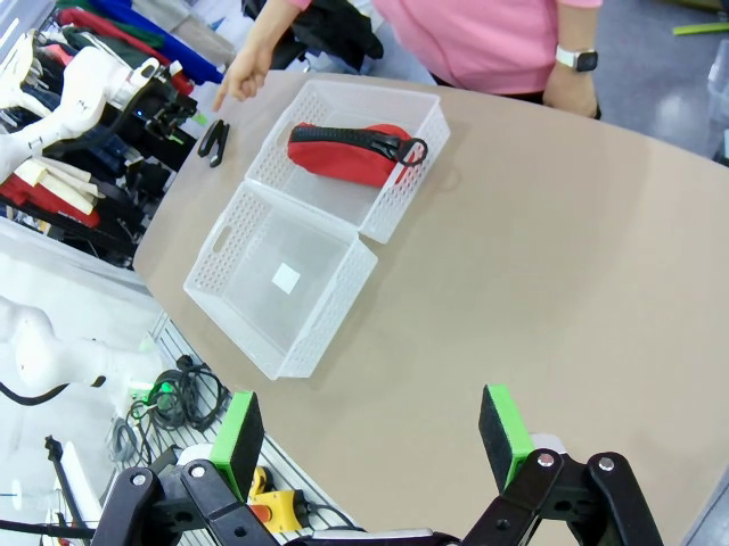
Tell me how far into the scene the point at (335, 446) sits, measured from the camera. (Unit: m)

about 0.506m

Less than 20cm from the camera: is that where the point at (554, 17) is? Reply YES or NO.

NO

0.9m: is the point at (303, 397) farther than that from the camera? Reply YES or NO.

NO

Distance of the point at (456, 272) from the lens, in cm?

about 49.7cm

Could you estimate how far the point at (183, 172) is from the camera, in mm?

about 962mm

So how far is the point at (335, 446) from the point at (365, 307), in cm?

about 18.8cm

